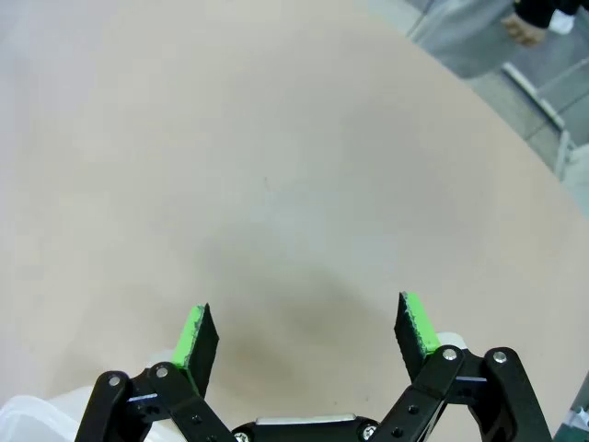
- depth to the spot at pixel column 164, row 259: 23 cm.
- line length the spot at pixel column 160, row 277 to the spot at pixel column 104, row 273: 5 cm.
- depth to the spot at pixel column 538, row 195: 29 cm.
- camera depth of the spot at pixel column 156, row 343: 23 cm.
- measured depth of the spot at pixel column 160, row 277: 23 cm.
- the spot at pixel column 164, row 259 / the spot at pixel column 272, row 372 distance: 12 cm.
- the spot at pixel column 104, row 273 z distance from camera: 23 cm.
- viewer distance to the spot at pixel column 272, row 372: 24 cm.
